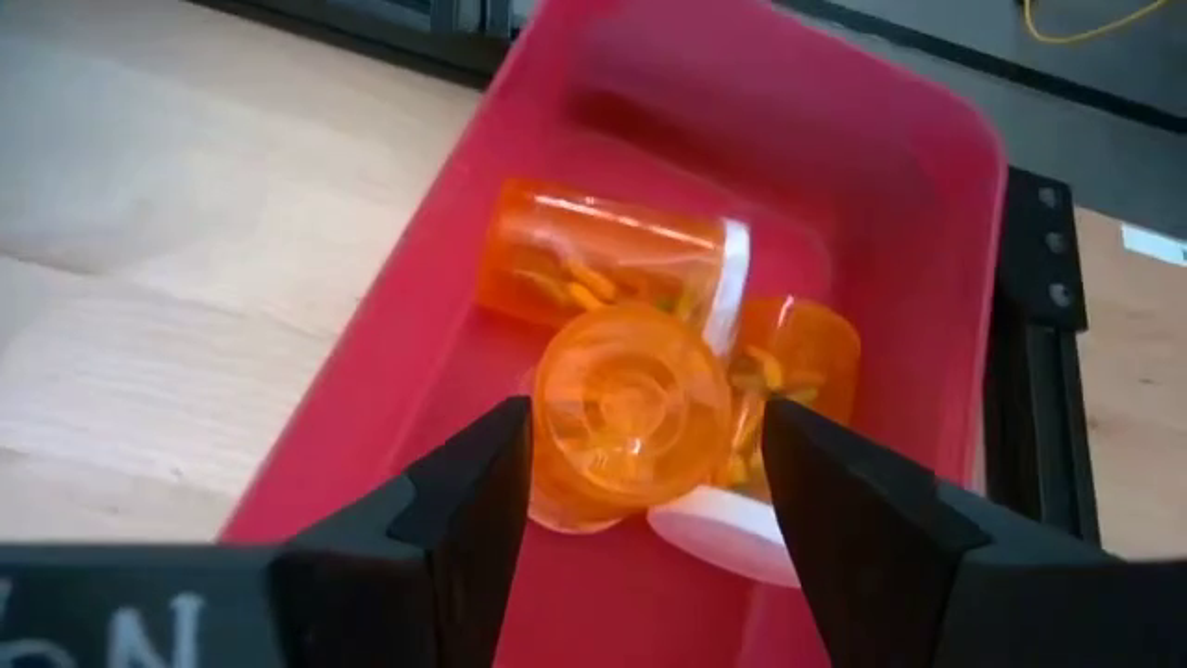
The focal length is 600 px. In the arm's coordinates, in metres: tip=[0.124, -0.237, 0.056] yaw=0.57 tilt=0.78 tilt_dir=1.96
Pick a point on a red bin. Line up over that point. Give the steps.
Red bin: at (928, 206)
Spot straight below the gripper: (585, 492)
Gap right in the picture ≈ 0.096 m
Gap up in the picture ≈ 0.079 m
Picture right, in the arm's axes = (cos(yaw), sin(yaw)) = (cos(0.57), sin(0.57)) = (0.842, 0.540)
Picture up, in the arm's axes = (-sin(yaw), cos(yaw)) = (-0.540, 0.842)
Move = gap right * picture right + gap up * picture up = 0.096 * (0.842, 0.540) + 0.079 * (-0.540, 0.842) = (0.038, 0.118) m
Goal = tip + move = (0.124, -0.237) + (0.038, 0.118) = (0.162, -0.119) m
Length of the move = sqrt(0.038^2 + 0.118^2) = 0.124 m
Lined up before moving (within 0.02 m)? 0.124 >= 0.02, so no
